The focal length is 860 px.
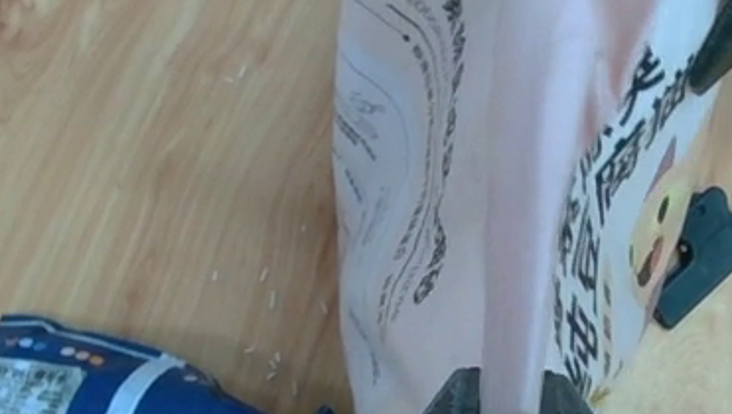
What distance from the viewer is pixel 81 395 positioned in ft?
1.19

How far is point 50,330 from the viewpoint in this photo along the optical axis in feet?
1.33

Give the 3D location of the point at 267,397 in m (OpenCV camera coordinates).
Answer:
(-0.045, 0.089, 0.404)

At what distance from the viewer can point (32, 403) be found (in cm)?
36.6

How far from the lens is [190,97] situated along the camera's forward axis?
17.94 inches

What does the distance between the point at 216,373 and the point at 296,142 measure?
4.78 inches

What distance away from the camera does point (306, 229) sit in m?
0.43

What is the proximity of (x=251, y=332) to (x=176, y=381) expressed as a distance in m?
0.05

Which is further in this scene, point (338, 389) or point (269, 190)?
point (269, 190)

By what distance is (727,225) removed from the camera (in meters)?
0.42

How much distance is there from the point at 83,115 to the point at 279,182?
100 mm

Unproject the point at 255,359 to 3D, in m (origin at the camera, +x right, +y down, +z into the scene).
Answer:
(-0.051, 0.072, 0.411)

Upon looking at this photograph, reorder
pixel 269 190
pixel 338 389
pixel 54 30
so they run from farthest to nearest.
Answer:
1. pixel 54 30
2. pixel 269 190
3. pixel 338 389

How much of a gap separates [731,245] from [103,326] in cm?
31.0

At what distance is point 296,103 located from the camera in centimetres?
45.5

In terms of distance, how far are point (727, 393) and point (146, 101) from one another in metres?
0.33

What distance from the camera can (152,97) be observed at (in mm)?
456

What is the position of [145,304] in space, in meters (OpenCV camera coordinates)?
(-0.102, 0.047, 0.421)

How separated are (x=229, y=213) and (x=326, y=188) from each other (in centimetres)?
4.8

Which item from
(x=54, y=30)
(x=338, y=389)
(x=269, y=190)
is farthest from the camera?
(x=54, y=30)

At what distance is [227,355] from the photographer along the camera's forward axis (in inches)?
16.21
